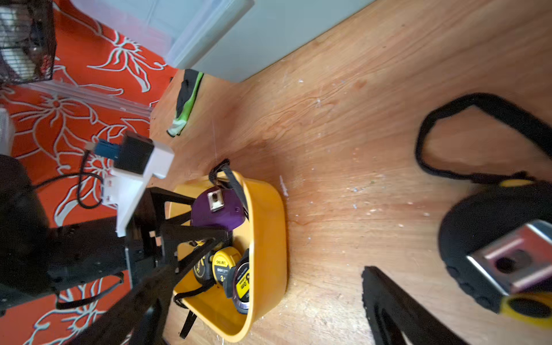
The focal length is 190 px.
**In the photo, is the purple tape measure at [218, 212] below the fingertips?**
no

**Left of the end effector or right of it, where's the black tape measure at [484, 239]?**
right

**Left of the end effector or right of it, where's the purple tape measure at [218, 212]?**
left

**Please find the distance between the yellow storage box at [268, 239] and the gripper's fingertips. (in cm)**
10.6 cm

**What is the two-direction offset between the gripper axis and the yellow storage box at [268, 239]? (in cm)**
left: 0.3 cm, down: 6.3 cm

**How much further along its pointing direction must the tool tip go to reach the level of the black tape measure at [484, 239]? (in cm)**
1.4 cm

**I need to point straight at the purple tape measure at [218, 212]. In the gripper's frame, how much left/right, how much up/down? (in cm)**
left: 6.7 cm, down: 6.7 cm

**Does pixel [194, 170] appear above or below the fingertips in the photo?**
above

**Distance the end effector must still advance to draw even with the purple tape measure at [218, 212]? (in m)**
0.132 m

